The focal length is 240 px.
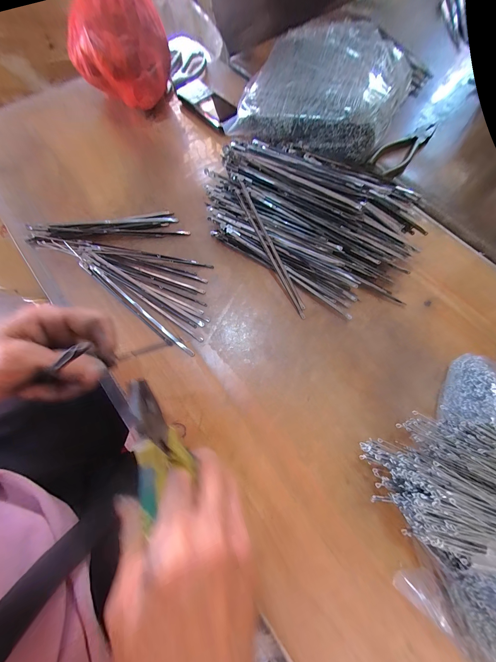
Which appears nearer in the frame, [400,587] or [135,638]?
[135,638]

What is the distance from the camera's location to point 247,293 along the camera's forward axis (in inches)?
11.83

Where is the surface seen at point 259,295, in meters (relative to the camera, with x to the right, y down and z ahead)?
(0.015, -0.045, 0.298)

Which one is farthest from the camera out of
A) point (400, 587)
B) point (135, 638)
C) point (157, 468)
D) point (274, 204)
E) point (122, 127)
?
point (122, 127)

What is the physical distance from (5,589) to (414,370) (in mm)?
433

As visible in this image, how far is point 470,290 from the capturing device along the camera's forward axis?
0.309m

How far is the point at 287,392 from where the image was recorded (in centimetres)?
26.3

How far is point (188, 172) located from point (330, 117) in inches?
11.58

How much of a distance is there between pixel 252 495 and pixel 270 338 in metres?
0.160

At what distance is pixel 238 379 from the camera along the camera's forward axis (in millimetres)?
267

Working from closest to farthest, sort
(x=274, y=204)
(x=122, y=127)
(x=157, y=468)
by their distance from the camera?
1. (x=157, y=468)
2. (x=274, y=204)
3. (x=122, y=127)

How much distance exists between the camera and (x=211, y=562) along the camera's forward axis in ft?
0.422

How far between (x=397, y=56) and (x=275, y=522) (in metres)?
0.675

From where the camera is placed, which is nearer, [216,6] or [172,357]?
[172,357]

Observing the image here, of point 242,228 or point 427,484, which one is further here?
point 242,228

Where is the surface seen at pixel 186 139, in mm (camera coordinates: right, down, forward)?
(-112, -347, 427)

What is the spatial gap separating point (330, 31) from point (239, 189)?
0.341 meters

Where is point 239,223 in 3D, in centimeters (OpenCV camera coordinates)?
(-1.1, -14.2, 30.9)

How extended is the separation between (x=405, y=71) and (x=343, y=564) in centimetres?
67.3

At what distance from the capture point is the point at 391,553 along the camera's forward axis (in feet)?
0.699

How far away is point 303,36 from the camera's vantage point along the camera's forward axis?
14.85 inches

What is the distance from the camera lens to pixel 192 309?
0.960 feet

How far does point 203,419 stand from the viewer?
25.3cm
